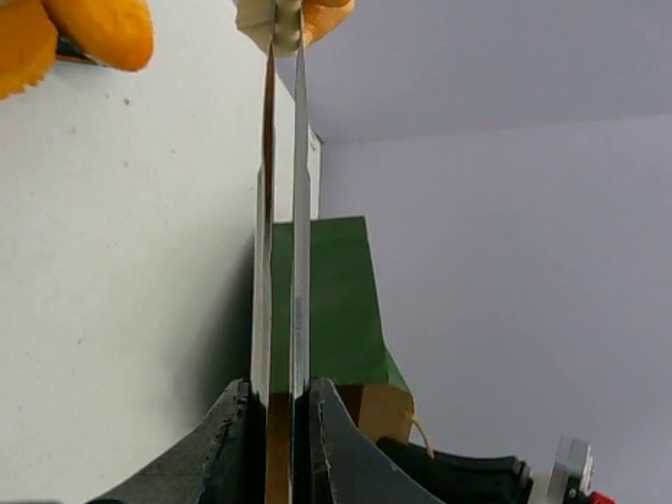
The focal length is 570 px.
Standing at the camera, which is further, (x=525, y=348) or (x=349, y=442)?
(x=525, y=348)

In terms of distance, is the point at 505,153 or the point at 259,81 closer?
the point at 259,81

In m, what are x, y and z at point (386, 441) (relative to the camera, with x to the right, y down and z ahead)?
(0.046, 0.172, 0.504)

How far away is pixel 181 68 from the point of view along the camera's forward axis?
1.638 ft

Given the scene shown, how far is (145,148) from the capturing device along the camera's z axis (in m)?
0.438

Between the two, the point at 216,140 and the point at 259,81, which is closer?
the point at 216,140

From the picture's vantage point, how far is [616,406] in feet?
2.644

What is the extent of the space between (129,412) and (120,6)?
268 mm

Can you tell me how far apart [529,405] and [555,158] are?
0.392m

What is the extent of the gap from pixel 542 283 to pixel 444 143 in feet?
0.934

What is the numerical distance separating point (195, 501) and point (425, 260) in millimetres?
875

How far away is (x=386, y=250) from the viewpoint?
947mm

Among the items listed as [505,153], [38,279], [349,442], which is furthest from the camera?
[505,153]

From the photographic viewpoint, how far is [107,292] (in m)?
0.383

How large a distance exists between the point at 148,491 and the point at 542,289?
0.870 m

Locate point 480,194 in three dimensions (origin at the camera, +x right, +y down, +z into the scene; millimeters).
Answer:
(235, -93, 932)

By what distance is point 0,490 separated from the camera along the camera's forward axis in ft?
0.934

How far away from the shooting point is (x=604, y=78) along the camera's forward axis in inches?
31.31

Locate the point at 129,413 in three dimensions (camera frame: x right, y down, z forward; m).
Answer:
(-0.151, 0.118, 0.399)

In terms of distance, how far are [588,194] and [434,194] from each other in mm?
238

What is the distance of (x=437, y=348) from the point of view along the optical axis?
0.888 m

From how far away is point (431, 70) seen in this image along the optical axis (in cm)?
77.6

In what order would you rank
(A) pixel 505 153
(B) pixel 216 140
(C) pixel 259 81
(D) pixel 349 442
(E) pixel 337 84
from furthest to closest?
(A) pixel 505 153, (E) pixel 337 84, (C) pixel 259 81, (B) pixel 216 140, (D) pixel 349 442
